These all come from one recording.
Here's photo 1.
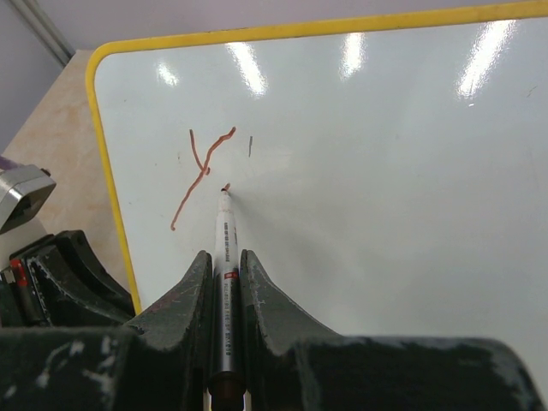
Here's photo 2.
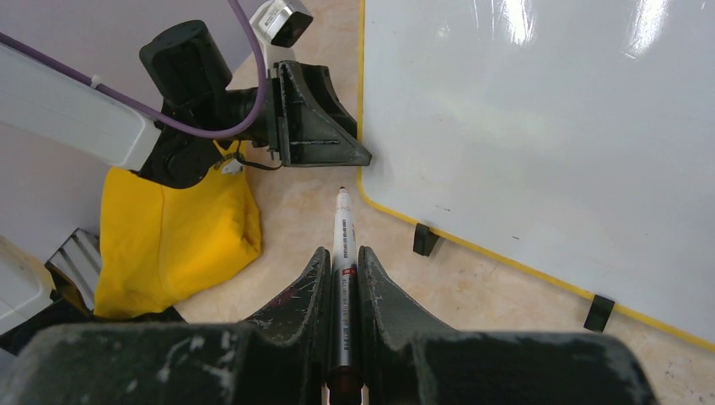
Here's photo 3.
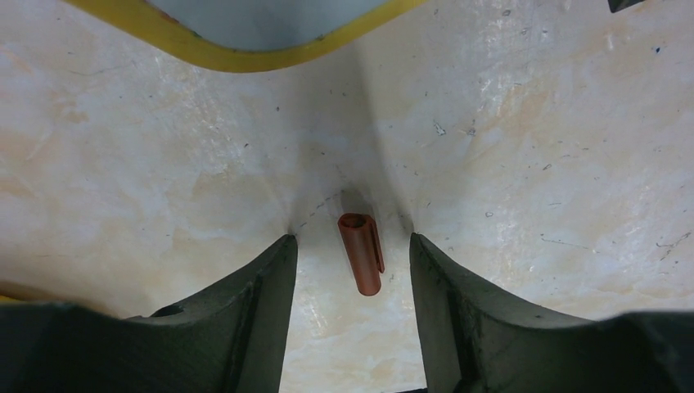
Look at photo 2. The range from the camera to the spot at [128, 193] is 56 cm.
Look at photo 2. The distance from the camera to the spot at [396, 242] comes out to 40 cm.
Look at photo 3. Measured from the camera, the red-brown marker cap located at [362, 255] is 15 cm away.
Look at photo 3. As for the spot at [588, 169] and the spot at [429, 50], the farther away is the spot at [588, 169].
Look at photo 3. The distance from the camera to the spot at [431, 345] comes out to 10 cm.
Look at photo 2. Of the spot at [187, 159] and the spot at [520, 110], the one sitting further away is the spot at [187, 159].
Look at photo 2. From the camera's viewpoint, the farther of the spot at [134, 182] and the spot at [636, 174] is the spot at [134, 182].
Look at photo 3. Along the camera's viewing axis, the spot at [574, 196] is 14 cm out.
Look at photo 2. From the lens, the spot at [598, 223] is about 26 cm away.
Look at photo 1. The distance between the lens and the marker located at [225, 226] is 15 cm.
